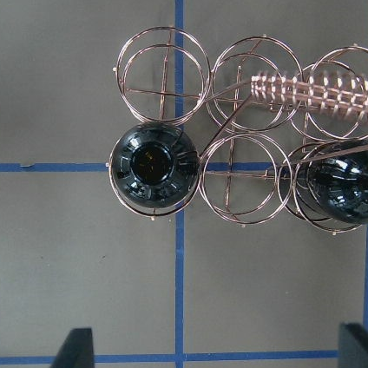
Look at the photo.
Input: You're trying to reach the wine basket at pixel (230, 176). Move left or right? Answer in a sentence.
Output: To reach the wine basket at pixel (230, 176), the hand has to go right.
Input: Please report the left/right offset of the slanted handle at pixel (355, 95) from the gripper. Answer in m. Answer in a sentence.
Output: Measured sideways from the fingers, the position of the slanted handle at pixel (355, 95) is 0.057 meters right.
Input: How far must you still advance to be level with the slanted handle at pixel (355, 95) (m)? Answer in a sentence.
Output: Along the tool axis, the slanted handle at pixel (355, 95) sits beyond the tool tip by 0.008 meters.
